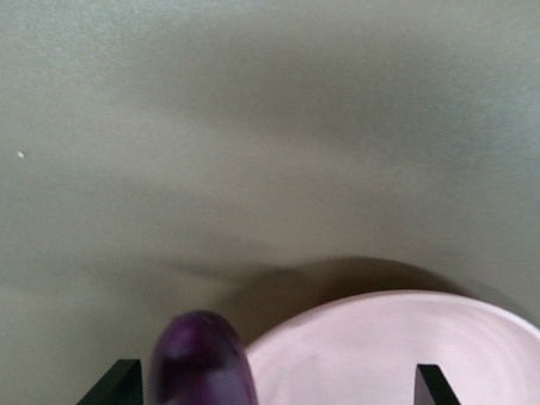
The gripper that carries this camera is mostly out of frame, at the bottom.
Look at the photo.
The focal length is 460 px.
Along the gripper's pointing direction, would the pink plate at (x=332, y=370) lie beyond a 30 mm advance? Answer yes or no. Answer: yes
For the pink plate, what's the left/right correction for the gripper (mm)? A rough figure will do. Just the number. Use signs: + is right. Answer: 22
